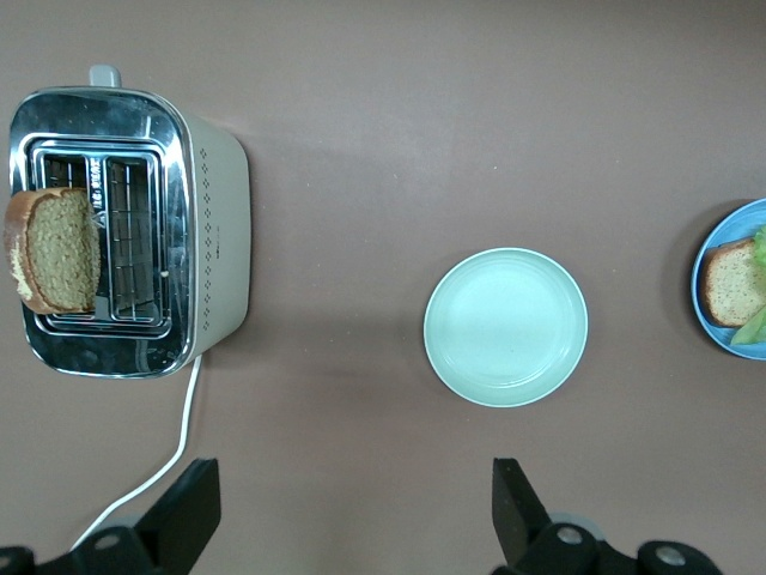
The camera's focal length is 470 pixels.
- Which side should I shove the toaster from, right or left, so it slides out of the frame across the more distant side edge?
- left
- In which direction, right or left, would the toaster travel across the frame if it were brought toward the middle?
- right
